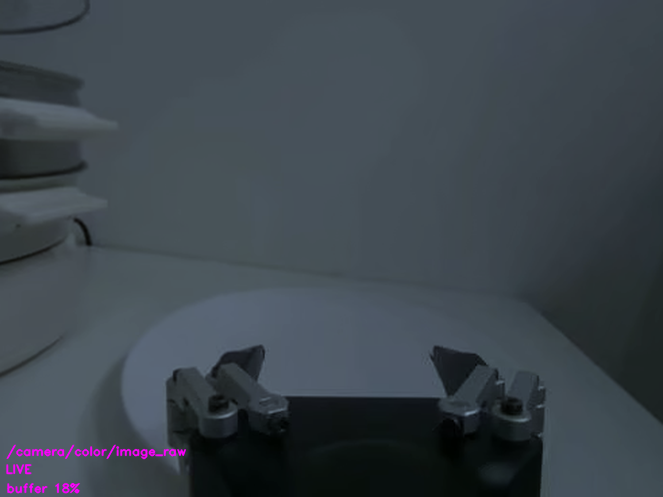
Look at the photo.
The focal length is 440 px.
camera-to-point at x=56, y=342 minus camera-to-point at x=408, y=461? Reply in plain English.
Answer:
How much farther the point at x=56, y=342 is than the point at x=408, y=461 from the camera: 24.7 cm.
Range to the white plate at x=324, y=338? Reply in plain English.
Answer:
The camera sees the white plate at x=324, y=338 at a depth of 43.7 cm.
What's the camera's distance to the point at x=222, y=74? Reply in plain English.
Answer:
Measured from the camera, the point at x=222, y=74 is 58.6 cm away.
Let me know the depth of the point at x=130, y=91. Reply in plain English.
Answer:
Judging by eye, the point at x=130, y=91 is 59.7 cm from the camera.
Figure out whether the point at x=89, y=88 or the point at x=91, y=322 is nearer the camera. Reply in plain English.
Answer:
Comparing the point at x=91, y=322 with the point at x=89, y=88, the nearer to the camera is the point at x=91, y=322.
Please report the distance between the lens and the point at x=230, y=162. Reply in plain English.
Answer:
In this image, the depth of the point at x=230, y=162 is roughly 61.0 cm.
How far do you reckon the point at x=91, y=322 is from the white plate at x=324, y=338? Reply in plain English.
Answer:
Measured in 3D, the distance from the point at x=91, y=322 to the white plate at x=324, y=338 is 22.7 cm.
